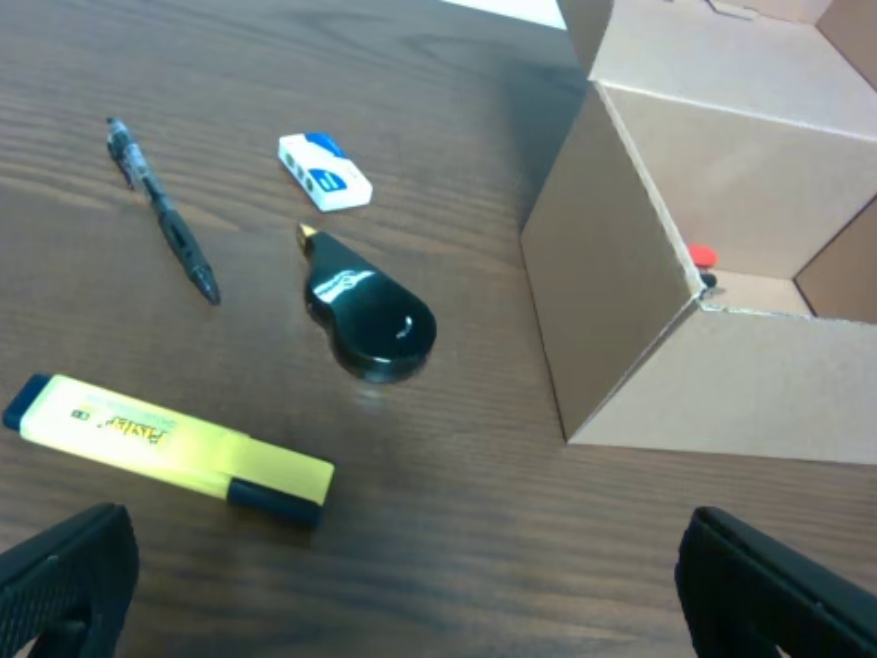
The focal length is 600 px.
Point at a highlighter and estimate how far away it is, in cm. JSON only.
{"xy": [88, 421], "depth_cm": 20.7}
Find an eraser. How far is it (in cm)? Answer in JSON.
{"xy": [331, 180], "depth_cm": 31.5}
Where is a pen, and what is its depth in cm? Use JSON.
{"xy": [128, 158], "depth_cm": 30.3}
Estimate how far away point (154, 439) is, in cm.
20.8
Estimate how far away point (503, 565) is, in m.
0.222
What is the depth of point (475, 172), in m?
0.379
